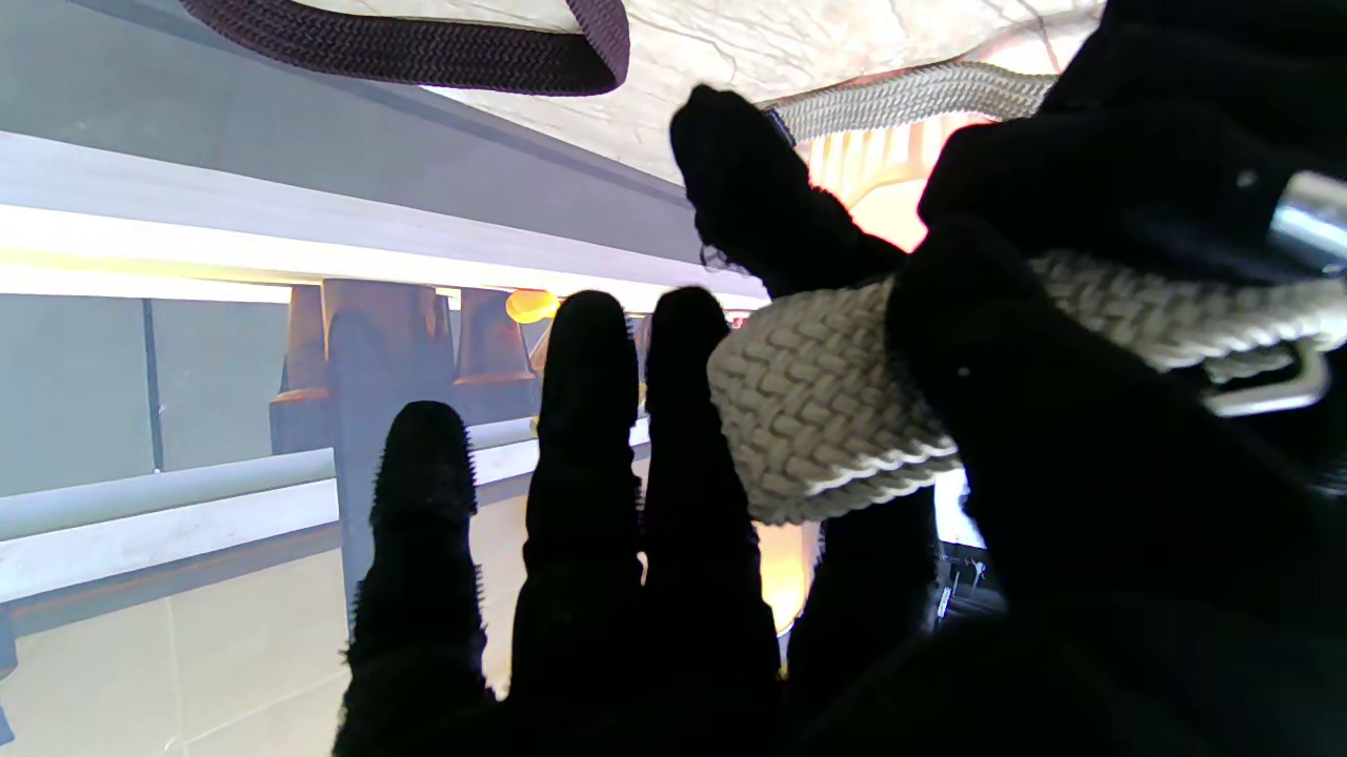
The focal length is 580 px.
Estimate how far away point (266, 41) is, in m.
0.276
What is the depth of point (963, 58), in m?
0.282
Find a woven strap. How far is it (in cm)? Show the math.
Location: (408, 50)
Endpoints: (246, 47), (628, 47)
Apparent size = 628 − 246 = 382 px
True size ≈ 18.4 cm
Distance = focal length × true size / apparent size = 580 × 18.4 / 382 = 27.9 cm
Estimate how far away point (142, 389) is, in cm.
27.8
